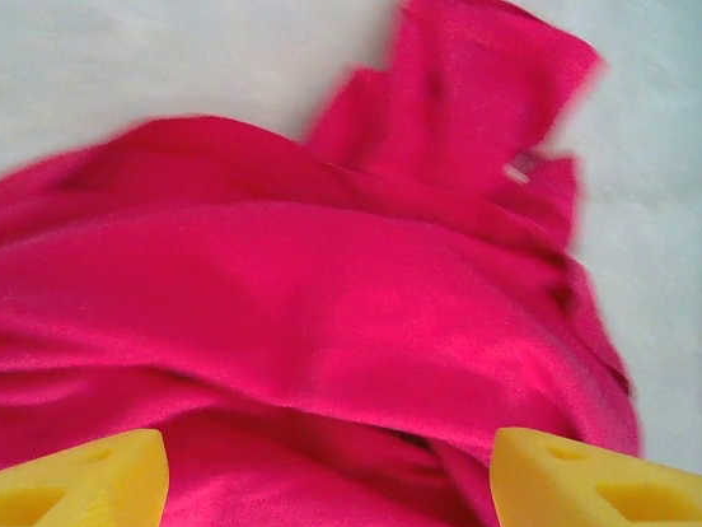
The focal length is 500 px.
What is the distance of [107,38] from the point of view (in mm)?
240

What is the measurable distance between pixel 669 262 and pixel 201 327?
346mm

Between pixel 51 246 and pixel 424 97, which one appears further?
pixel 424 97

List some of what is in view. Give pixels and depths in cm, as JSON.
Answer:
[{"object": "red cloth", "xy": [307, 329], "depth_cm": 21.8}]

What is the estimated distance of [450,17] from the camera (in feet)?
0.985

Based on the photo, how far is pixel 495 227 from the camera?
26.7cm

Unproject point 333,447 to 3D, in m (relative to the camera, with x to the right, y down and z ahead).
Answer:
(-0.009, 0.090, 0.243)

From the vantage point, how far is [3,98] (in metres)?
0.224

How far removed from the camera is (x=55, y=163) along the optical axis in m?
0.228

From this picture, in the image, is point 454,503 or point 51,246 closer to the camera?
point 51,246

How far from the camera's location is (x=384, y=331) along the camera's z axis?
0.225 metres

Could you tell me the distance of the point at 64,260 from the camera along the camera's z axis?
20.0 cm

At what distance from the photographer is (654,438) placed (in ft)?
1.234

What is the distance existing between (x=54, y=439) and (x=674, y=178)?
0.427 m

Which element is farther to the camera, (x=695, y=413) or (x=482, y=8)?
(x=695, y=413)

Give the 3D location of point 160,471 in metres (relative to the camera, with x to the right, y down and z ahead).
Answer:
(-0.035, 0.038, 0.089)

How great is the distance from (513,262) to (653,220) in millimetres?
180

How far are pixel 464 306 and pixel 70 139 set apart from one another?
205 mm
